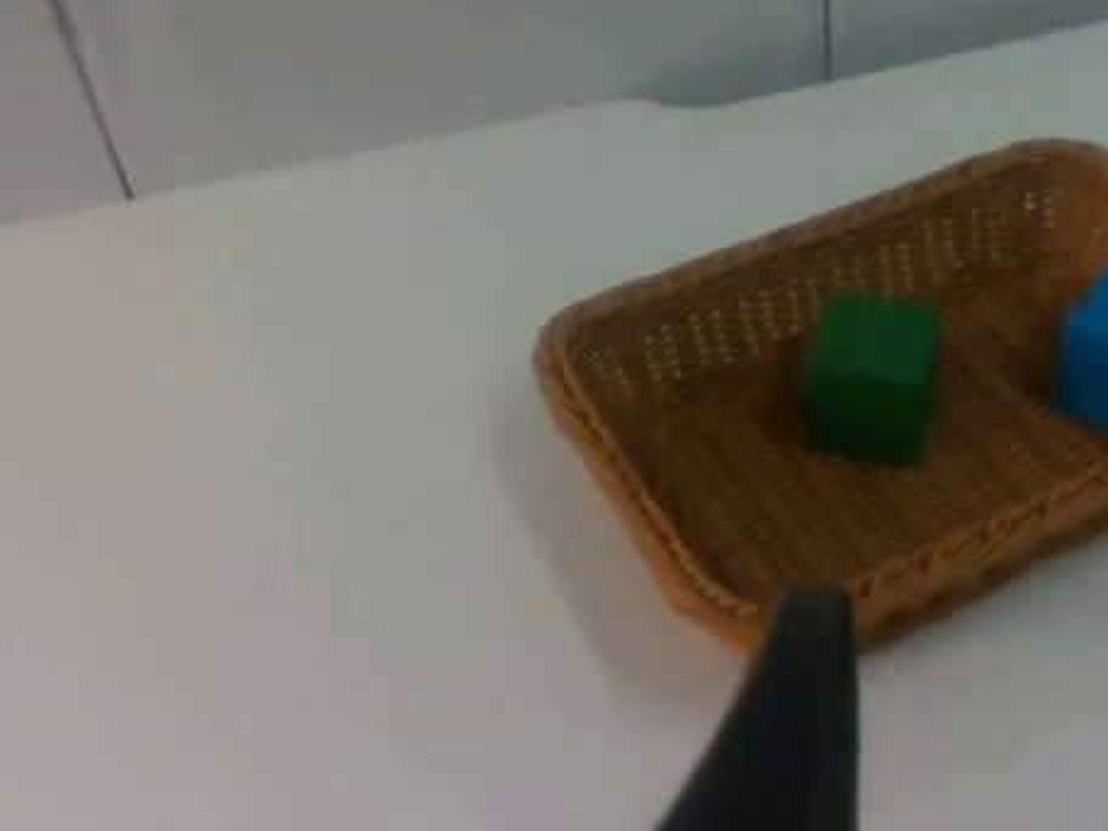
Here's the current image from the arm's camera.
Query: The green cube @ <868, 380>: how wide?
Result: Approximately 5.2 cm.
